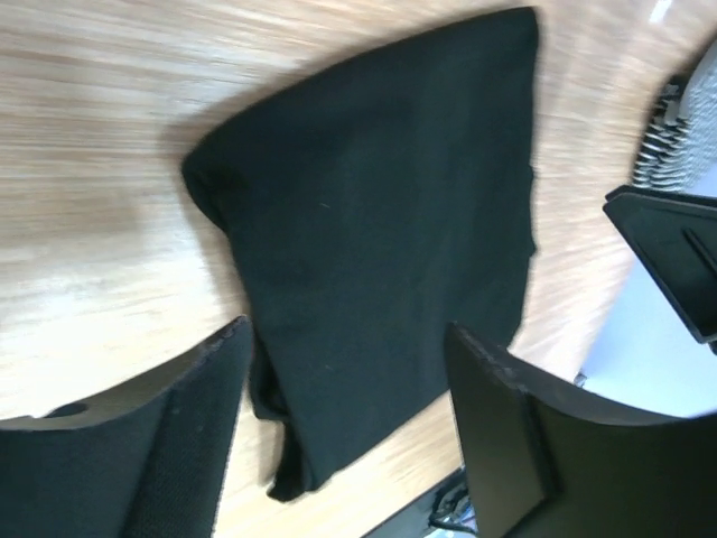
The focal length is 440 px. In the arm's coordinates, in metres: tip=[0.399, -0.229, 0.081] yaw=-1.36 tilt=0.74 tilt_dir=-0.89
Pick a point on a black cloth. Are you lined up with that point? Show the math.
Black cloth: pixel (366, 193)
Where the gripper would land if it went straight down: (278, 269)
Gap right in the image ≈ 0.049 m
Gap up in the image ≈ 0.020 m
Image right, in the arm's axes = (cos(yaw), sin(yaw)) = (cos(-1.36), sin(-1.36)) = (0.209, -0.978)
Image up, in the arm's axes = (-sin(yaw), cos(yaw)) = (0.978, 0.209)
Move = gap right × image right + gap up × image up = 0.049 × (0.209, -0.978) + 0.020 × (0.978, 0.209) = (0.030, -0.044) m
Goal = tip + move = (0.399, -0.229) + (0.030, -0.044) = (0.429, -0.273) m
Distance to move = √(0.030² + (-0.044)²) = 0.053 m
Lined up (within 0.02 m)? 0.053 ≥ 0.02, so no
